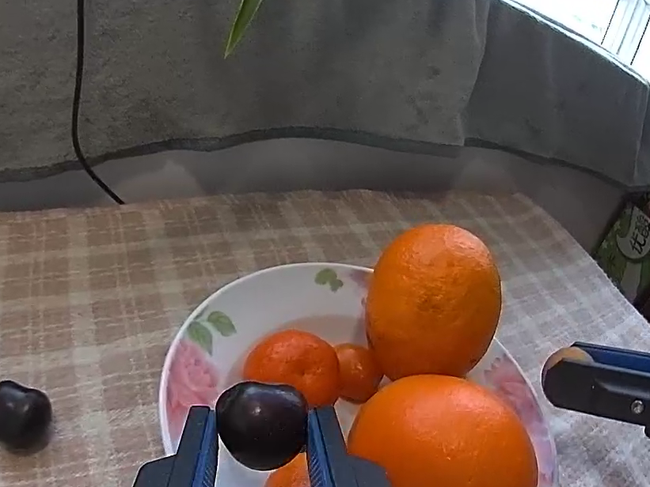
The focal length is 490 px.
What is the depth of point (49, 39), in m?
0.239
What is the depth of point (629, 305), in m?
0.369
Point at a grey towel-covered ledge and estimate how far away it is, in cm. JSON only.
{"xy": [397, 92], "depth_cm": 33.6}
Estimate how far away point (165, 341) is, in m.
0.235
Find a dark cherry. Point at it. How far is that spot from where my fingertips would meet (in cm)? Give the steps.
Where the fingertips would meet: at (261, 422), depth ≈ 13.1 cm
Dark cherry: at (260, 417), depth ≈ 11.6 cm
Forward = object depth - fingertip depth = 11.6 - 13.1 = -1.5 cm
Right of the fingertips ≈ 0.0 cm
Down from the fingertips ≈ -0.5 cm
Total distance = √(forward² + right² + down²) = √((-1.5)² + 0.0² + (-0.5)²) = 1.6 cm
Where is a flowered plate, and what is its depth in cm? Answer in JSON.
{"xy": [309, 296], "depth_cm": 24.4}
